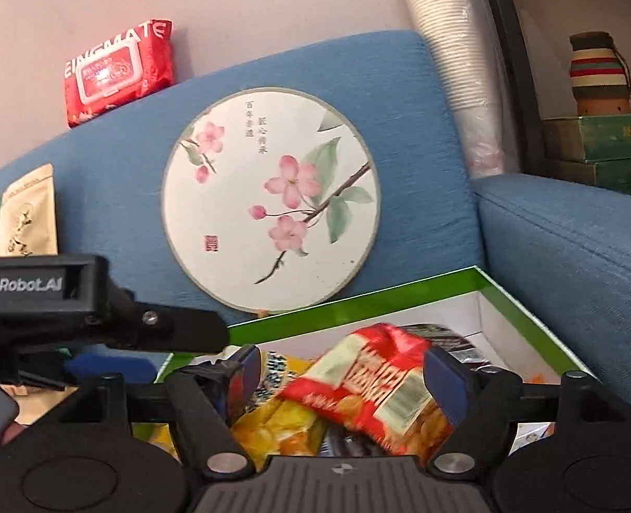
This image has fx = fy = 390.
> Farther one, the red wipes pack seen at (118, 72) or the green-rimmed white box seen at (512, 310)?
red wipes pack
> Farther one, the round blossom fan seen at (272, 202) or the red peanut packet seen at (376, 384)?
round blossom fan
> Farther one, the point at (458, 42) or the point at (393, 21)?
point at (393, 21)
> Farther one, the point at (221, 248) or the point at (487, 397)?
point at (221, 248)
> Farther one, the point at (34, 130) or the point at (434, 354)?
point at (34, 130)
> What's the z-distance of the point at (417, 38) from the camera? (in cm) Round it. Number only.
36
